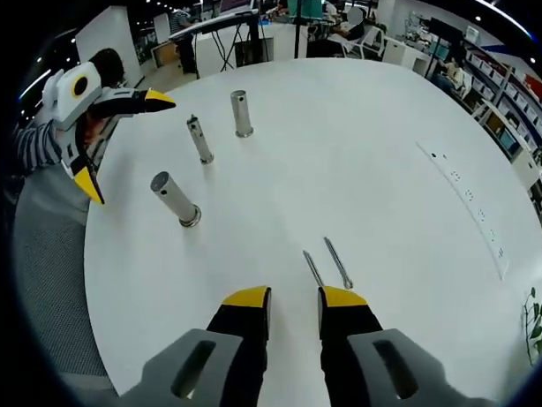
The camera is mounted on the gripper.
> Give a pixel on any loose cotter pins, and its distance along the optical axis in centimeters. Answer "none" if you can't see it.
column 338, row 261, 15.1 cm
